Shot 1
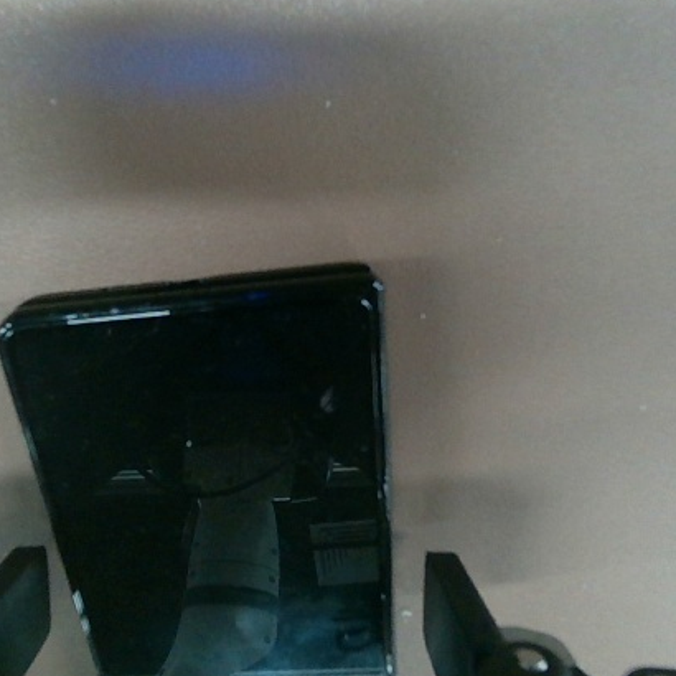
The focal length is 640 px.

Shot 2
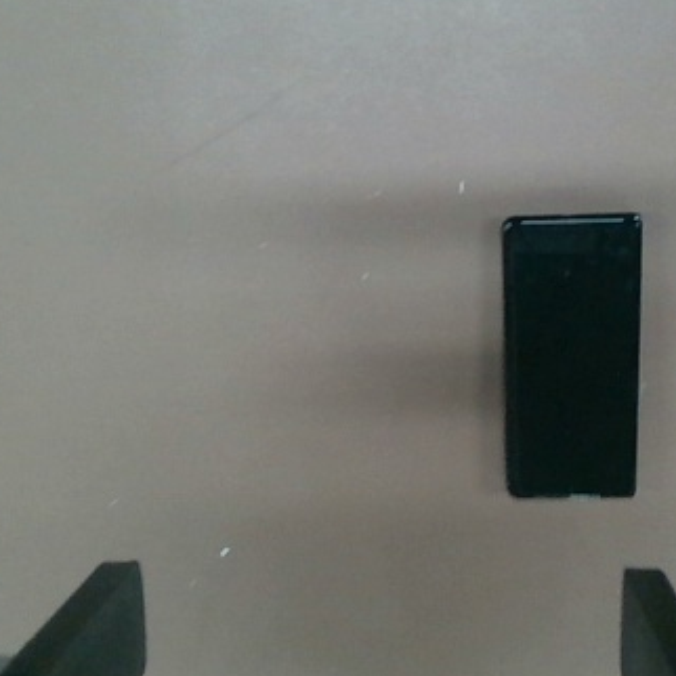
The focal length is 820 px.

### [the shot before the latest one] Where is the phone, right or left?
left

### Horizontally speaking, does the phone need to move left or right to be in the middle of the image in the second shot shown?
left

